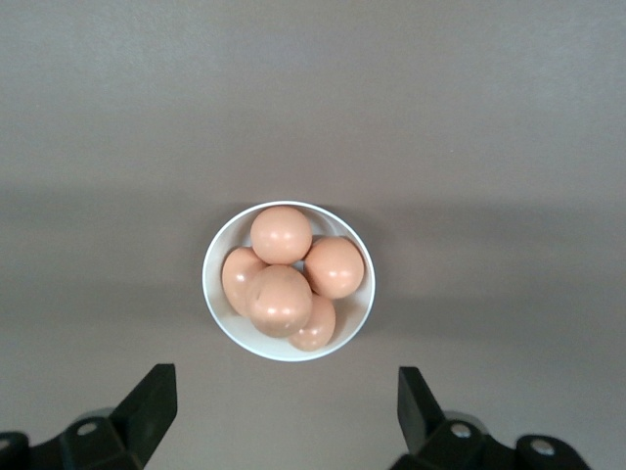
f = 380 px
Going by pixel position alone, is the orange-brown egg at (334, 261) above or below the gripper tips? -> above
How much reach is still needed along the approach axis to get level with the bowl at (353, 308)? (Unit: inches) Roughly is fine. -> ~4 inches
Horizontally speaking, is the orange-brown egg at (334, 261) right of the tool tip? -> yes
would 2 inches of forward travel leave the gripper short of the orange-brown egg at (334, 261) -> yes
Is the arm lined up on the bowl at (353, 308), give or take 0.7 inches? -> no
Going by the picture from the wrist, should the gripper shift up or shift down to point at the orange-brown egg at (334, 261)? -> up
